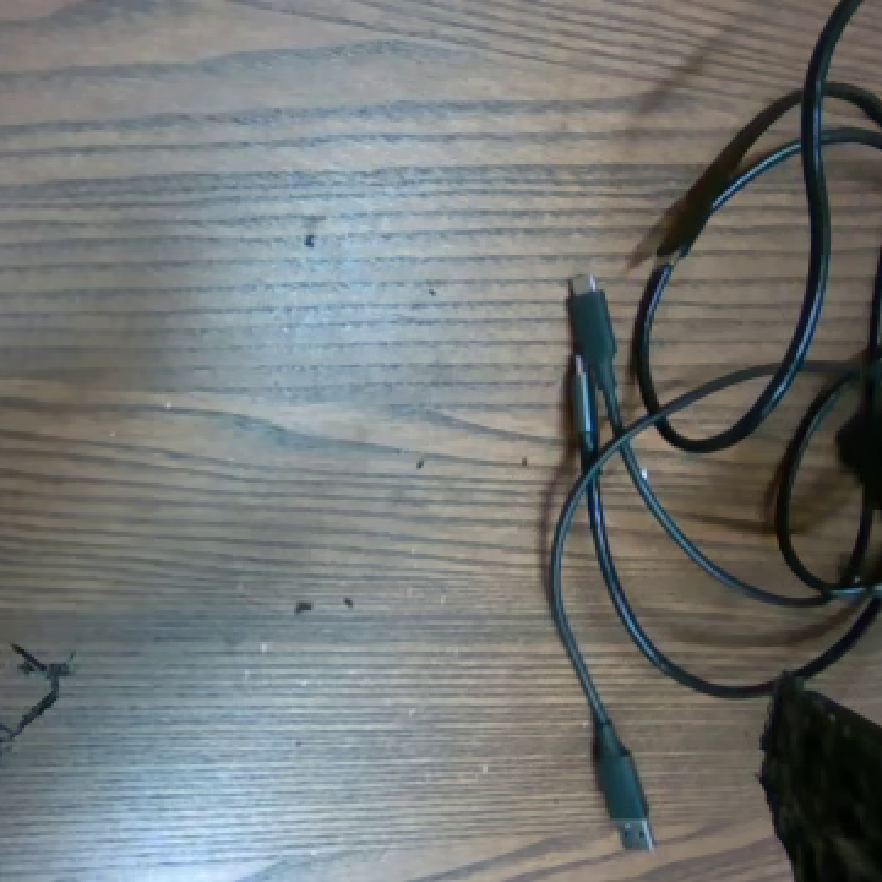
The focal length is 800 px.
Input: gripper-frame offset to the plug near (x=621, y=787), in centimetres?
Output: right by 8.9 centimetres, then down by 18.4 centimetres, then forward by 14.7 centimetres
